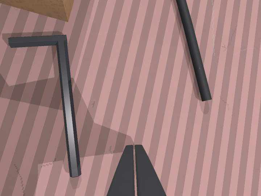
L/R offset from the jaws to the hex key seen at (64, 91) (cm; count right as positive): -4
